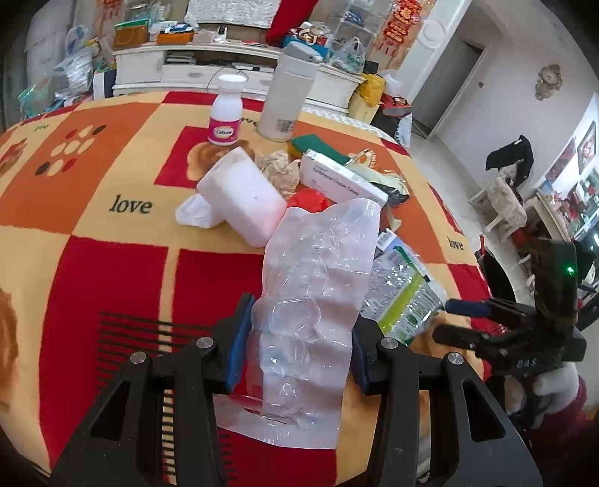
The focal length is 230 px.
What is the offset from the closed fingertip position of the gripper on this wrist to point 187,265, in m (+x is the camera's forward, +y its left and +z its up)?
(0.069, 0.103, 0.016)

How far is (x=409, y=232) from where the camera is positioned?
33.4cm

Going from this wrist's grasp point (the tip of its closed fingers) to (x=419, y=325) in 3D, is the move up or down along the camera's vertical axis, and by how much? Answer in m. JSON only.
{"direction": "down", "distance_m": 0.041}

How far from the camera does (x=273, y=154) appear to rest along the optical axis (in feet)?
0.902

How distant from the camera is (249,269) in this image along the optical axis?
0.718 ft

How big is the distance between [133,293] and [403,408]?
21.1 cm

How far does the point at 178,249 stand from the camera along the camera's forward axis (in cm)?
20.5

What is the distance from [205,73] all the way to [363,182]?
165.8 centimetres

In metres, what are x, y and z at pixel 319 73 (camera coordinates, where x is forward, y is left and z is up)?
(1.369, -0.174, 1.273)

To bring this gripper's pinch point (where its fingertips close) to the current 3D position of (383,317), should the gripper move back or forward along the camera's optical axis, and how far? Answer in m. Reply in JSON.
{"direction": "forward", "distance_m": 0.047}

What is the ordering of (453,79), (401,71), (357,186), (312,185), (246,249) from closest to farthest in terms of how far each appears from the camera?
(246,249), (357,186), (312,185), (401,71), (453,79)

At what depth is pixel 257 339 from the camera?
9.7cm

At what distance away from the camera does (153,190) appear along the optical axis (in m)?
0.232

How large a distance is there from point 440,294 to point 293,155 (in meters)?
0.286

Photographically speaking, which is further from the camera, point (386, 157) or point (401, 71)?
point (401, 71)

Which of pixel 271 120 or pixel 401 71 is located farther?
pixel 401 71

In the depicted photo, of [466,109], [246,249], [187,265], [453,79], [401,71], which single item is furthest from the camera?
[453,79]

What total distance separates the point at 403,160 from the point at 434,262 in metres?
0.313

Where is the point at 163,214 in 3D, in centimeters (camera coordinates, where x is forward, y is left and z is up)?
(22.0, 14.4, 3.3)

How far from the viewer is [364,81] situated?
1431 mm

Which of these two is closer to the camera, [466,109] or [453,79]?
[466,109]

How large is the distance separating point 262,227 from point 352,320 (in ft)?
0.478

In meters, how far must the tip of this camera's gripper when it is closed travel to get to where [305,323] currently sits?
0.040

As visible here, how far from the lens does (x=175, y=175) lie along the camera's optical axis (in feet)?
0.837

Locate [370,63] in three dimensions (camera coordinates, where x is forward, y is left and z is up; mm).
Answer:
(1517, -660, 1629)

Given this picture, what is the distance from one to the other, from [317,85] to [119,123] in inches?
63.49

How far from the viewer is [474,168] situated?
2.239m
